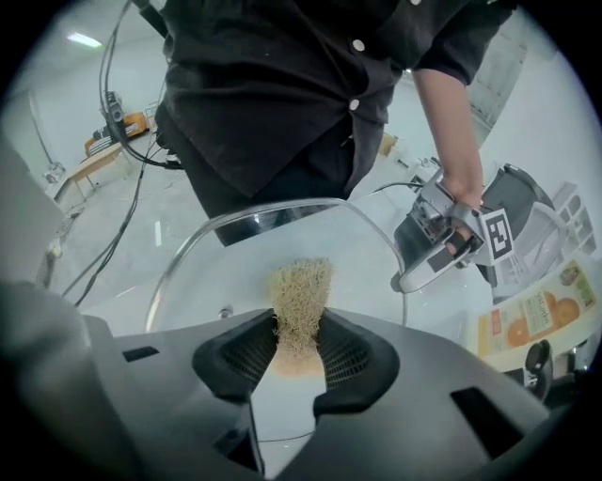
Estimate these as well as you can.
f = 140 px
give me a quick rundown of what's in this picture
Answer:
A fisheye gripper view shows the jaws holding a tan fibrous pad over a clear-rimmed container, with a person in a dark shirt standing opposite and holding another device.
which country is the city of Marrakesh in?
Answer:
Marrakesh is in Morocco.
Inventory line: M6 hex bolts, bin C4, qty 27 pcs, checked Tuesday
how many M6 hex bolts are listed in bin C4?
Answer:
27 pcs
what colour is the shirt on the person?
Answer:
Black or very dark
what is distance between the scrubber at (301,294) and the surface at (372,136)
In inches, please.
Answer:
8.4 in
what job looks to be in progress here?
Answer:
Probably scrubbing or cleaning a clear container
